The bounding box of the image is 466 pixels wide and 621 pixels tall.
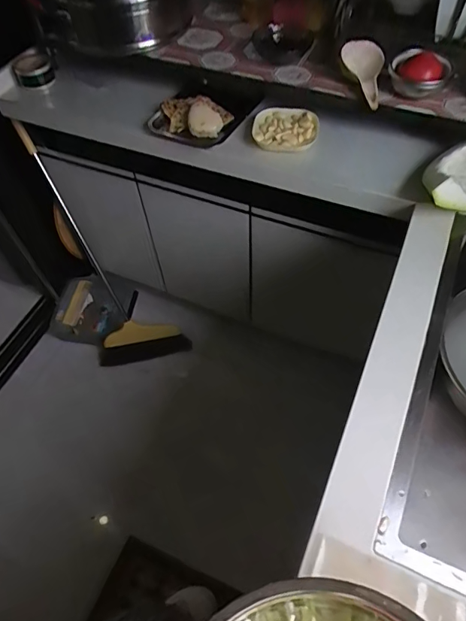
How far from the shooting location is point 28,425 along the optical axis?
1.652 metres

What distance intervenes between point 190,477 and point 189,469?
27 mm

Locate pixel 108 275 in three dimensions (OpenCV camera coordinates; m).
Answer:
(-0.484, -0.136, 1.684)

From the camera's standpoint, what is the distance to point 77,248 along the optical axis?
159.2cm

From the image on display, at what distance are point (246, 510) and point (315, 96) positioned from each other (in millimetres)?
1376

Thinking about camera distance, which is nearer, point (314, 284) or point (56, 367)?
point (314, 284)

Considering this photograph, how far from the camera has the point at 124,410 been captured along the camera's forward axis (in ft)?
5.331

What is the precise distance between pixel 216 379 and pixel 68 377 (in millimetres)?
552

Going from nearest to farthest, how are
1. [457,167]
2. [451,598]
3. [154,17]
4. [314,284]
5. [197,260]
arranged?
[451,598] < [457,167] < [154,17] < [314,284] < [197,260]

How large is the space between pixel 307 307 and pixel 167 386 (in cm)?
59.6

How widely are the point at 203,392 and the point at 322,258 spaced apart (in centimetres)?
67.0

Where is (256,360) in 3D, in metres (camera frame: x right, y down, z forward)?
(0.085, 0.179, 1.552)

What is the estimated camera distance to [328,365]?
1462 millimetres

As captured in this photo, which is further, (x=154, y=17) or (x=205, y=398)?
(x=205, y=398)

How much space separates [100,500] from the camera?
1664 mm

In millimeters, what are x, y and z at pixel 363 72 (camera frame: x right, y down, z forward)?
(267, -487, 885)

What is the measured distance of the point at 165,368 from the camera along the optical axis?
1.586 m

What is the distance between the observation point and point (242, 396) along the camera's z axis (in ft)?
5.227

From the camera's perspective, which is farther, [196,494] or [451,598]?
[196,494]

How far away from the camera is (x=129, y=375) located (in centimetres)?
158.5

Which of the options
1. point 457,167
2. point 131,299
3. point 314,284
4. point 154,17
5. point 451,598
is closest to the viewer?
point 451,598

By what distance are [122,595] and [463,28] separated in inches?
61.88

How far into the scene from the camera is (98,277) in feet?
5.575
